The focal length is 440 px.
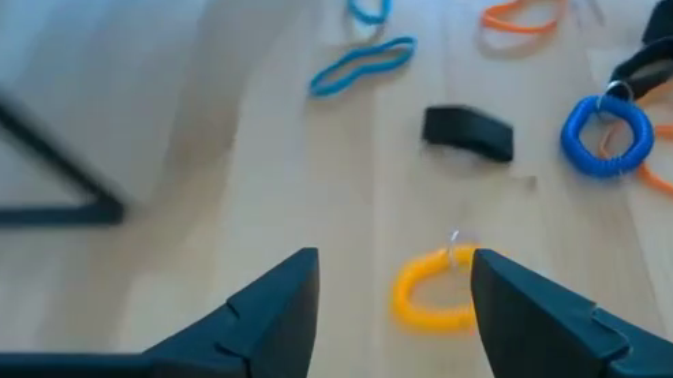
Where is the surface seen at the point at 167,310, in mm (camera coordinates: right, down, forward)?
(-94, 68, 248)

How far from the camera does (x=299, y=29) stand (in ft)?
1.11

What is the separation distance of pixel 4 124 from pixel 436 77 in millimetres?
240

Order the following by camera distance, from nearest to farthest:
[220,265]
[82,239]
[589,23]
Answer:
[220,265] < [82,239] < [589,23]

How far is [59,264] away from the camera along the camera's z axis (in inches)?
10.71

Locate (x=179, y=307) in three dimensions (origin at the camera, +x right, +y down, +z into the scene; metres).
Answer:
(-0.087, 0.066, 0.247)

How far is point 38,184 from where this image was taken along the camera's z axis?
0.996ft

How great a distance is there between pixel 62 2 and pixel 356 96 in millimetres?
296

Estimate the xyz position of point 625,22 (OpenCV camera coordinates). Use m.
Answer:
(0.200, -0.115, 0.296)

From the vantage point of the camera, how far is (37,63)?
36.5cm

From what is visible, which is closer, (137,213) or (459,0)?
(137,213)

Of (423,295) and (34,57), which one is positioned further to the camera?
(34,57)

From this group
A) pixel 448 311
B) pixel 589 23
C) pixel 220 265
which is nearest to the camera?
pixel 448 311

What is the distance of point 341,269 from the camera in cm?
24.3

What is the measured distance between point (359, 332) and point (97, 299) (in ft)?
0.50

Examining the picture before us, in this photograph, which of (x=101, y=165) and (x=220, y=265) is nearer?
(x=220, y=265)

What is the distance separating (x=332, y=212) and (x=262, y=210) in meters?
0.04

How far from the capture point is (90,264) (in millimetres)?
269

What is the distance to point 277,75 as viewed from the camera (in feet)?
1.05

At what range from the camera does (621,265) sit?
221mm

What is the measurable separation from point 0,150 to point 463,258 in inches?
12.94

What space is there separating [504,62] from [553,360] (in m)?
0.27

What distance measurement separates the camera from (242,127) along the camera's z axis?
0.991ft
